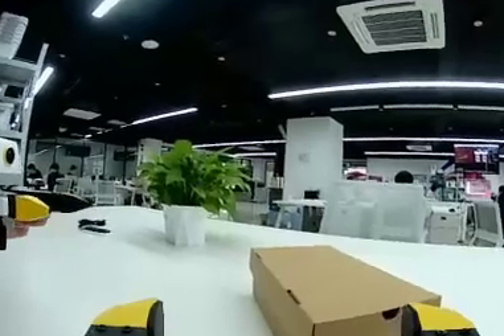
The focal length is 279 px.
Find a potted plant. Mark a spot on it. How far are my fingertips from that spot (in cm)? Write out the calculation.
Where the fingertips would meet: pixel (295, 294), depth ≈ 12.8 cm
Potted plant: pixel (187, 193), depth ≈ 81.4 cm
Forward = object depth - fingertip depth = 81.4 - 12.8 = 68.6 cm
Right of the fingertips ≈ -26.9 cm
Down from the fingertips ≈ -1.5 cm
Straight-line distance = √(forward² + right² + down²) = √(68.6² + (-26.9)² + (-1.5)²) = 73.7 cm
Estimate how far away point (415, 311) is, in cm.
9.4
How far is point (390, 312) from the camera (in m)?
0.229
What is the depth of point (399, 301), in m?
0.247
